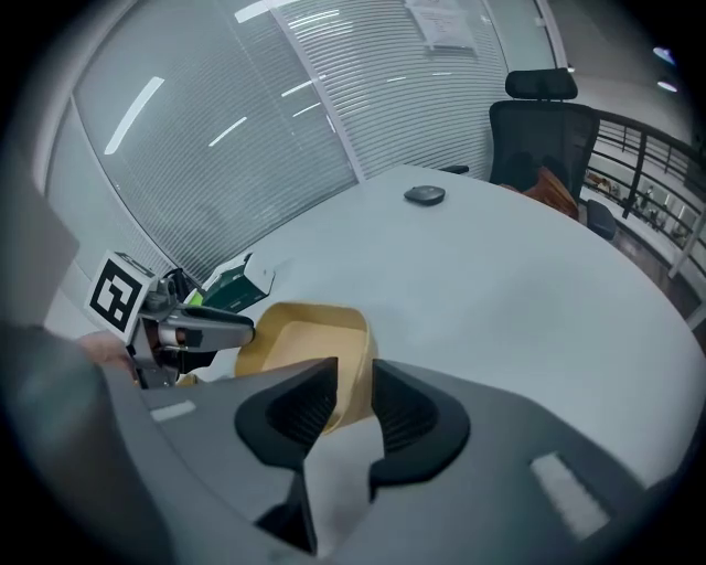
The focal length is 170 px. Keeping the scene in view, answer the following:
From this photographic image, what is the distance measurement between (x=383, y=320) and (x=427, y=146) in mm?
821

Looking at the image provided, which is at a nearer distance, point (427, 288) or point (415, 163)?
point (427, 288)

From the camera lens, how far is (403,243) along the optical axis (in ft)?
0.853

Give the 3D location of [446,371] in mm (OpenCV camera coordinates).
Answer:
(78, 78, 122)

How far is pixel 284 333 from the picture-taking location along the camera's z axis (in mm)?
207

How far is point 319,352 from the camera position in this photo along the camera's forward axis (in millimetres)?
172

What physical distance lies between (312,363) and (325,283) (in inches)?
7.16

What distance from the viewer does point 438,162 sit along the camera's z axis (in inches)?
25.50

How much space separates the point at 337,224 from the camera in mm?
423

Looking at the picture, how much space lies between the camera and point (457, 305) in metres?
0.157

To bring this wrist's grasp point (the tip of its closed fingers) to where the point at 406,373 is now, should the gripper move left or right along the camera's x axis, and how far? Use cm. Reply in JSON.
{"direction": "right", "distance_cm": 3.6}

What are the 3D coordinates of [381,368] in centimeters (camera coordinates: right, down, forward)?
(1.6, 5.4, 9.6)

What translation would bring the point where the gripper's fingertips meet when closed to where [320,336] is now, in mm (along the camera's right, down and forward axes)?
(-33, 12, 80)

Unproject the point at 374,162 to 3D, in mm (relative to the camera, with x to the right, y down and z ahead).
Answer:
(84, -494, 614)

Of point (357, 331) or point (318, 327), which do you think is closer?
point (357, 331)

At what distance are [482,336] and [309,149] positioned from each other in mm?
755

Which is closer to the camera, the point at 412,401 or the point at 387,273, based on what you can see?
the point at 412,401

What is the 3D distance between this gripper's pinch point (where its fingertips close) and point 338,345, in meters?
0.065

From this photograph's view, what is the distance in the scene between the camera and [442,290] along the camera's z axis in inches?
6.90

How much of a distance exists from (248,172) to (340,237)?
1.800 feet

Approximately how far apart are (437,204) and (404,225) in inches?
3.57

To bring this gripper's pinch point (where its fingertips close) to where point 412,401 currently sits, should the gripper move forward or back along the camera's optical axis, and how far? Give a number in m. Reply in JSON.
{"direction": "back", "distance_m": 0.039}

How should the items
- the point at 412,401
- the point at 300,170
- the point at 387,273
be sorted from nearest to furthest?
the point at 412,401 → the point at 387,273 → the point at 300,170

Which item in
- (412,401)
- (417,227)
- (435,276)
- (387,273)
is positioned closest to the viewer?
(412,401)

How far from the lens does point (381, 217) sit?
13.76 inches

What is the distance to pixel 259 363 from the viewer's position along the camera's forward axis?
0.183 metres

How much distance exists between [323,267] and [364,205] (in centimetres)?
24.0
